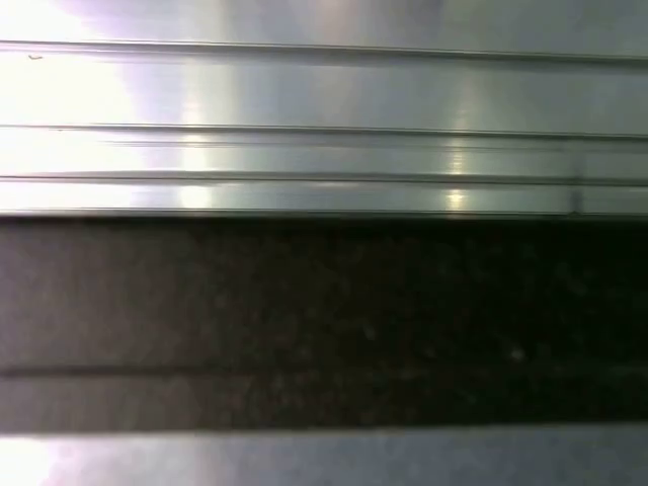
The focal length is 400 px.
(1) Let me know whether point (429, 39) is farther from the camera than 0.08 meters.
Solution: Yes
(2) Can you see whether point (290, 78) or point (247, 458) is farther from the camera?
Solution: Point (290, 78)
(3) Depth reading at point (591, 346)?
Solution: 0.149 meters
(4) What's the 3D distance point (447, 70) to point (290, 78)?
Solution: 0.076 meters
